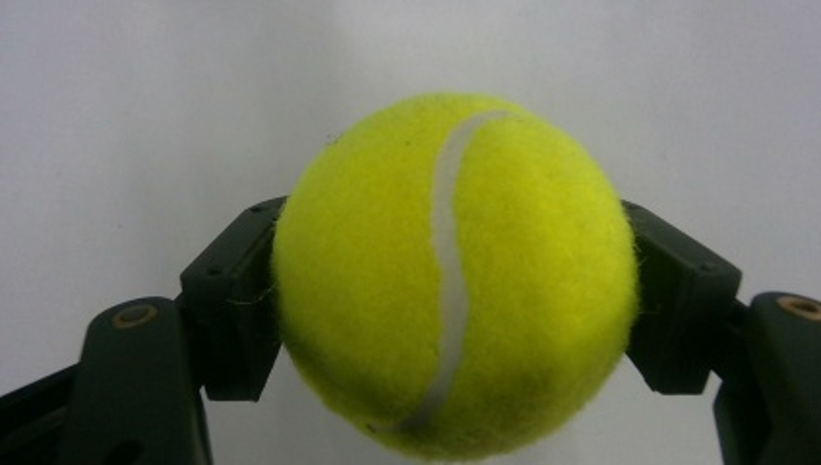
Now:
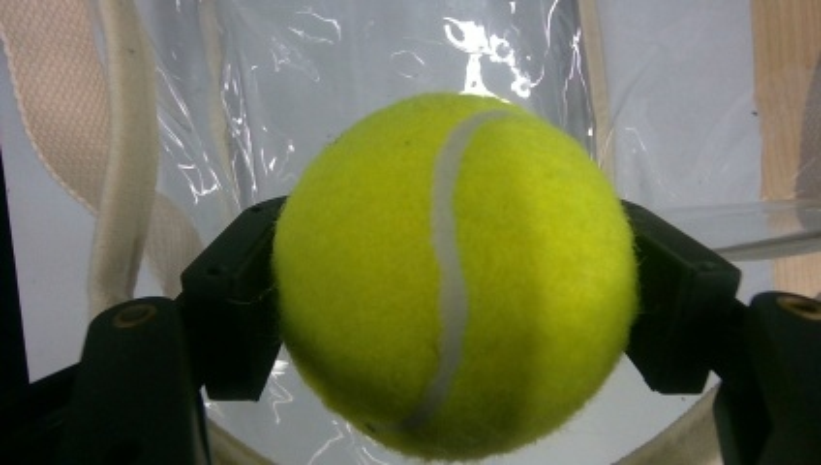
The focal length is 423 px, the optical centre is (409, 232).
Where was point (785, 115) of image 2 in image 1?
out of view
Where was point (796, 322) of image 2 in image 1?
on the gripper
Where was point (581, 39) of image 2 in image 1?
out of view
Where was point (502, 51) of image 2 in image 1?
out of view
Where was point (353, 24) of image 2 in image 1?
out of view
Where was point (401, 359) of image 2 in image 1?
moved
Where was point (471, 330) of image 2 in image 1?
moved
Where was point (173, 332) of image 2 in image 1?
on the gripper
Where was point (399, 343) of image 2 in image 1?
moved
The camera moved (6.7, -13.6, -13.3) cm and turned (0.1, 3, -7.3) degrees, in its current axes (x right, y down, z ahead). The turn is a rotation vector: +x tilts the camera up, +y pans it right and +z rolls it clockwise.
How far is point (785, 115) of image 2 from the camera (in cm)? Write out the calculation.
Same point in image 1: out of view, so can't triangulate
Estimated depth ≈ 27.6 cm
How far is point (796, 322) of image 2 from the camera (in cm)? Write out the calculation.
Same point in image 1: it moves with the camera, so can't triangulate
Estimated depth ≈ 6.3 cm
